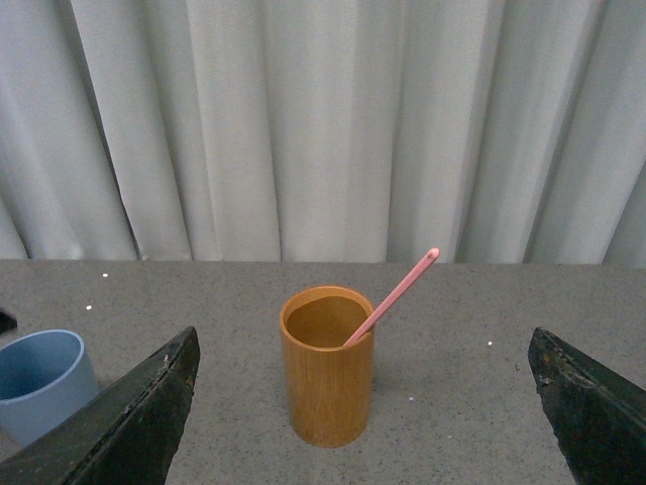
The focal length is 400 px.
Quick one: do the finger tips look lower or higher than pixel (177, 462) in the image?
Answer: Higher
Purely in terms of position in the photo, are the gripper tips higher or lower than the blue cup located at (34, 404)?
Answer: Higher
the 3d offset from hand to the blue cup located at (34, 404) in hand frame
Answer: Left by 23.0 cm, then down by 18.8 cm, then forward by 12.7 cm
